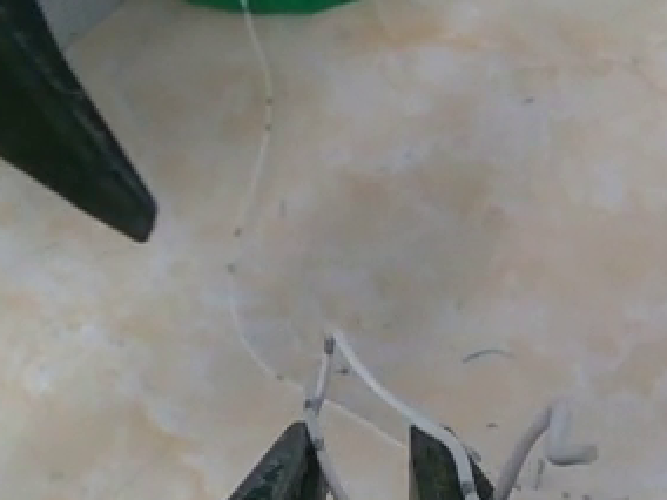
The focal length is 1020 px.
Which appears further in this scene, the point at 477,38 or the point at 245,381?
the point at 477,38

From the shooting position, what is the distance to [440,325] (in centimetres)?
39.8

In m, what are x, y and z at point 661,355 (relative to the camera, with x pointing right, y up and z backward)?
(0.125, -0.040, -0.379)

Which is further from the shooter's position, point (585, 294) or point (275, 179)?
point (275, 179)

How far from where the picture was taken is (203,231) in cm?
42.8

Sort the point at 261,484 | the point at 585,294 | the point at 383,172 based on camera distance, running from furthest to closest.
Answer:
the point at 383,172
the point at 585,294
the point at 261,484

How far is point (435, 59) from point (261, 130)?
0.079m

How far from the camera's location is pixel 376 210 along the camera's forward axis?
1.368 feet

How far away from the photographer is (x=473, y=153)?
0.417 metres

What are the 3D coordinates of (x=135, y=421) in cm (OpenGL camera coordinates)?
(-7.9, -6.9, -40.8)

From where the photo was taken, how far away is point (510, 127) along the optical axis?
0.418m

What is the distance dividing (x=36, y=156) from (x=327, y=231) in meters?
0.208

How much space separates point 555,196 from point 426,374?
0.089 meters

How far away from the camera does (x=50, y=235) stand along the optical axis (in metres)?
0.440

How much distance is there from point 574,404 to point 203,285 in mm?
157

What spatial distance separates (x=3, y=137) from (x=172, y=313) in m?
0.207

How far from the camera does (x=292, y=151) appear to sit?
43.2 centimetres

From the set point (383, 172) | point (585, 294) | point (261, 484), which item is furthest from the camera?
point (383, 172)

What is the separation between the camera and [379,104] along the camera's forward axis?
432mm

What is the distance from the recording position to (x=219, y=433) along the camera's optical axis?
400mm

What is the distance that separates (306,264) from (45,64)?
224 mm

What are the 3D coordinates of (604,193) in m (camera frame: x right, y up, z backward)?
(0.109, 0.022, -0.402)
